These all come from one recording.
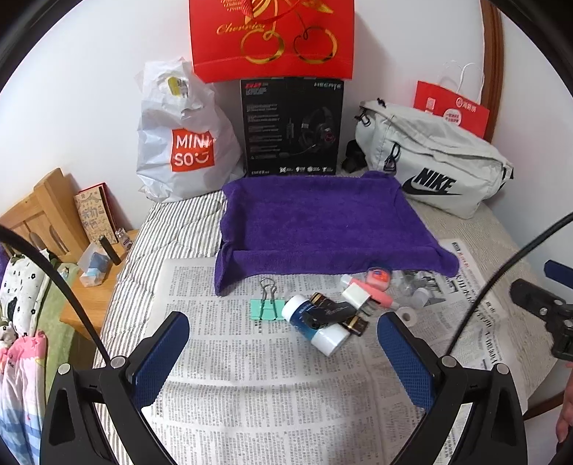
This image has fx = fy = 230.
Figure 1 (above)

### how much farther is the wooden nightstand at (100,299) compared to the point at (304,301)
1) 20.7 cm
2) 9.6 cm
1)

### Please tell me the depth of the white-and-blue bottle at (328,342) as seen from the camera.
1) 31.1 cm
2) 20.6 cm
2)

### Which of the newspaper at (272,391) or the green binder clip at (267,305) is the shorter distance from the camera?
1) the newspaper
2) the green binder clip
1)

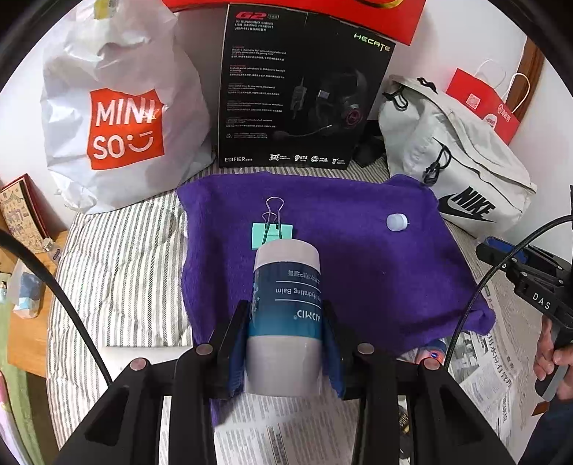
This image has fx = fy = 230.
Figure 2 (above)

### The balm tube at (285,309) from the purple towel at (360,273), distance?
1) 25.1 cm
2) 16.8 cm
2)

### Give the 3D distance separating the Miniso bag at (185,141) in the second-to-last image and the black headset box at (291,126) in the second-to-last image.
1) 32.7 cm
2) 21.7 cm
2)

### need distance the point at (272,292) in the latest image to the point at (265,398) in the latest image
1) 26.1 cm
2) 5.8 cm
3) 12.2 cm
3)

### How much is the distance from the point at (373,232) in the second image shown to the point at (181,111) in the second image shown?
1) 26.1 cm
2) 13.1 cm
1)

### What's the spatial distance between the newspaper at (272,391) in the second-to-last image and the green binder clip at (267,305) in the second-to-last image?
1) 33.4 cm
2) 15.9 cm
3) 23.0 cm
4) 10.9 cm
4)

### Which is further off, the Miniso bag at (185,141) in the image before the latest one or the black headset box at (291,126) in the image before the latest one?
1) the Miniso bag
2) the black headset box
2)

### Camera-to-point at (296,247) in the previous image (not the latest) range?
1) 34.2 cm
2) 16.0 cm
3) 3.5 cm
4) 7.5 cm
1)

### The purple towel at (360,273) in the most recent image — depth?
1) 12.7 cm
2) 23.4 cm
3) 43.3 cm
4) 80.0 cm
2)

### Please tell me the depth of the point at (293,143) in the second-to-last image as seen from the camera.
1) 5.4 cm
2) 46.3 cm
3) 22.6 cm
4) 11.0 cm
2)

